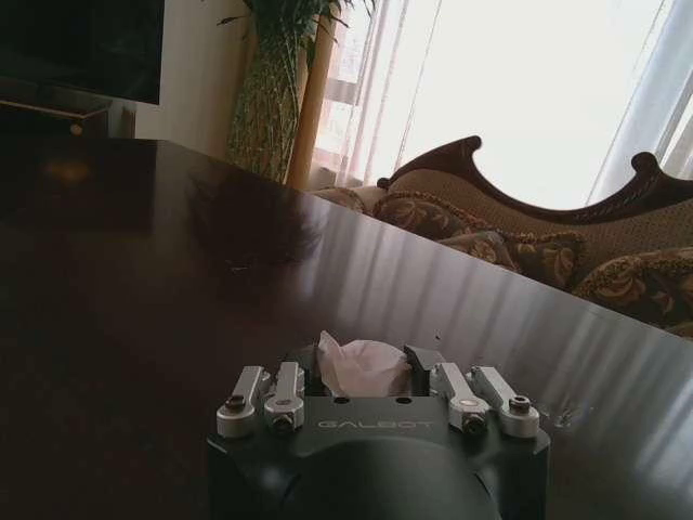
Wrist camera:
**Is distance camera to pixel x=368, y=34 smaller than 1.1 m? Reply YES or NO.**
NO

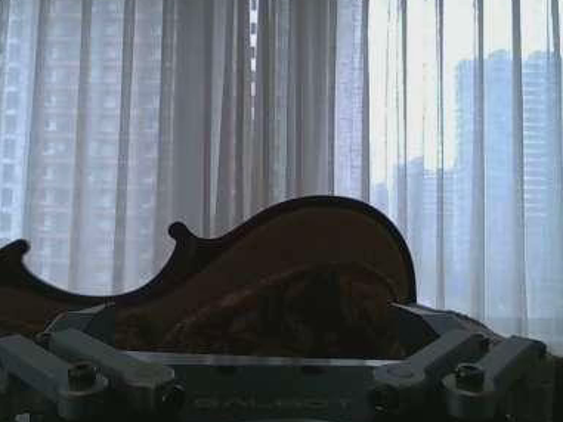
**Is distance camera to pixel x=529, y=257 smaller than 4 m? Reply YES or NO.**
YES

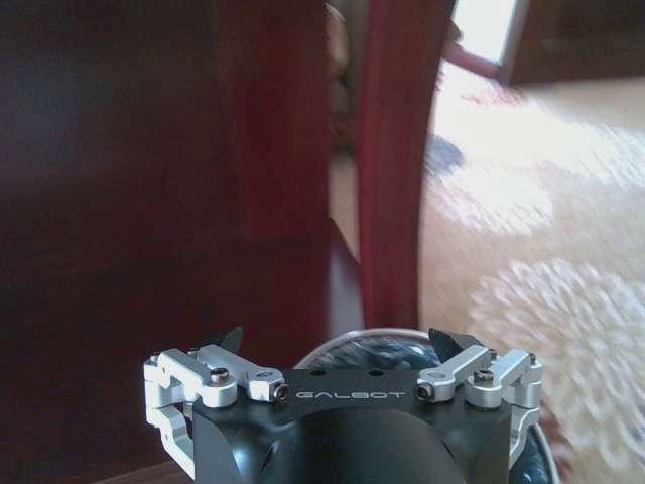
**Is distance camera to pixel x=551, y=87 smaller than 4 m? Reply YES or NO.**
YES

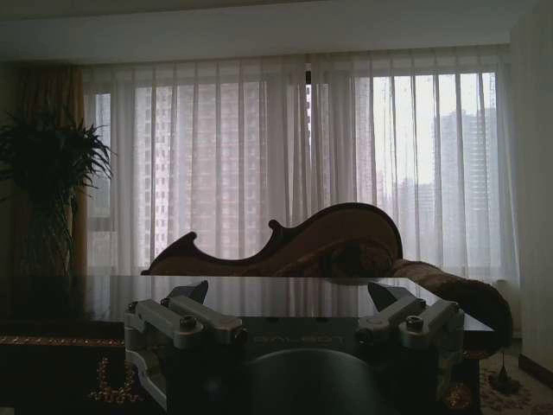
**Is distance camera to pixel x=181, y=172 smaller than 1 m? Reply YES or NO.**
NO

